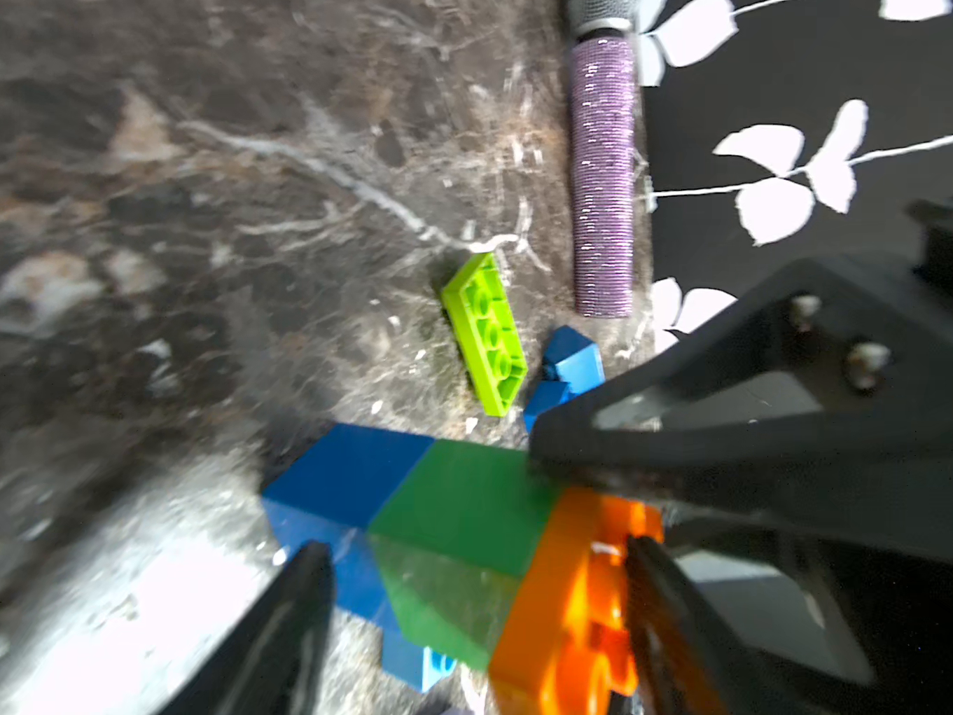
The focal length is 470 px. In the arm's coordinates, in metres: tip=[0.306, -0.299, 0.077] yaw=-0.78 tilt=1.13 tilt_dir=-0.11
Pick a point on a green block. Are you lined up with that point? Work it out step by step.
Green block: pixel (464, 508)
Where the gripper would land if it went straight down: (469, 557)
Error right in the image ≈ 0.004 m
Error up in the image ≈ 0.007 m
Image right, in the arm's axes = (cos(yaw), sin(yaw)) = (cos(-0.78), sin(-0.78)) = (0.711, -0.703)
Image up, in the arm's axes = (-sin(yaw), cos(yaw)) = (0.703, 0.711)
Move = error right × image right + error up × image up = 0.004 × (0.711, -0.703) + 0.007 × (0.703, 0.711) = (0.008, 0.002) m
Goal = tip + move = (0.306, -0.299) + (0.008, 0.002) = (0.314, -0.297) m
Length of the move = √(0.008² + 0.002²) = 0.008 m
Lined up (within 0.02 m)? 0.008 < 0.02, so yes
